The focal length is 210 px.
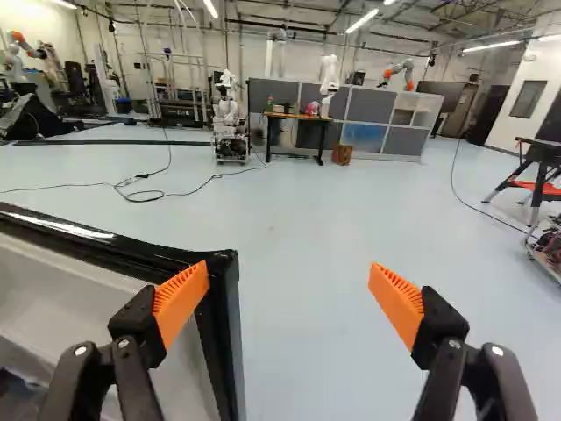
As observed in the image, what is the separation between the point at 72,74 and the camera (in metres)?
5.441

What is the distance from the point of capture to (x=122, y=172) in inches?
100.64

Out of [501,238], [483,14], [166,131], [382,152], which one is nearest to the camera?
[501,238]

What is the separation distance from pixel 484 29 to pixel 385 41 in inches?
127.50

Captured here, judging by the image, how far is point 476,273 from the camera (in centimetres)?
149.9

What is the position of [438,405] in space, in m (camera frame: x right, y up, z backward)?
(0.057, -0.071, -0.077)

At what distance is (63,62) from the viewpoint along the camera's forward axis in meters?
5.617

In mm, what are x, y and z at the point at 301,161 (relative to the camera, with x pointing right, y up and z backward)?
(203, 1027, -3674)

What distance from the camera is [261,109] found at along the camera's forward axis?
3.304 metres

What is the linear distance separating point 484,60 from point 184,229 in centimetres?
1116.7

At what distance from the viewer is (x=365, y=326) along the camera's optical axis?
41.12 inches

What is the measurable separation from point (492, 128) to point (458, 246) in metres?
8.745

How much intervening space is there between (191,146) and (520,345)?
475.0 cm

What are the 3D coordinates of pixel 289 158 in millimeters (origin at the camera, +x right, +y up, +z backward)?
(3, 1130, -3813)

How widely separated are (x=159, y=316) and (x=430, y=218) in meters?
2.609

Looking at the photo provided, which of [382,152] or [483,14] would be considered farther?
[483,14]

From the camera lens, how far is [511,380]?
0.084 metres

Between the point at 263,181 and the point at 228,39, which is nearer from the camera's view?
the point at 263,181

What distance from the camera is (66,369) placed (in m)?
0.087

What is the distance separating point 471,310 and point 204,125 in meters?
6.345

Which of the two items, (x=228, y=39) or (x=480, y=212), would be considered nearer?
(x=480, y=212)

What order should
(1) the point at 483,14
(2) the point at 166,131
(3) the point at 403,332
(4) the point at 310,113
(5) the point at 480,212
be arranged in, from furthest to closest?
(1) the point at 483,14 > (2) the point at 166,131 > (4) the point at 310,113 > (5) the point at 480,212 > (3) the point at 403,332

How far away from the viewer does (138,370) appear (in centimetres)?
8.9
